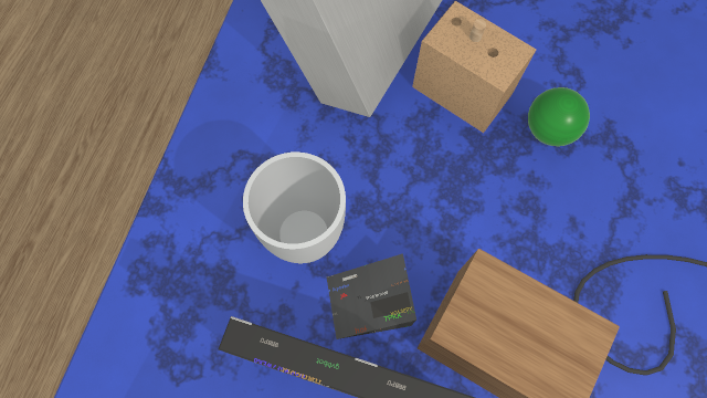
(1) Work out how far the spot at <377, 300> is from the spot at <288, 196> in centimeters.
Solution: 9.3
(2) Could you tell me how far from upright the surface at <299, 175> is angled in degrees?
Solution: 4
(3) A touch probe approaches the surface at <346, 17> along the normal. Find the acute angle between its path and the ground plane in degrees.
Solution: 22
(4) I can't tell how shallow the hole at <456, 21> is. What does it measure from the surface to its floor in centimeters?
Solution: 0.4
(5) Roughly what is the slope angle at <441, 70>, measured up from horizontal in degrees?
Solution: 90
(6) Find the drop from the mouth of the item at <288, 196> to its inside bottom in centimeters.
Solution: 7.4
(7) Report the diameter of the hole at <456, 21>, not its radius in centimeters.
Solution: 0.7
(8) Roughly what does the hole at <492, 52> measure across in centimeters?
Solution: 0.8
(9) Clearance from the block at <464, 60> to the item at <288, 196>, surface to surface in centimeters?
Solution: 11.6
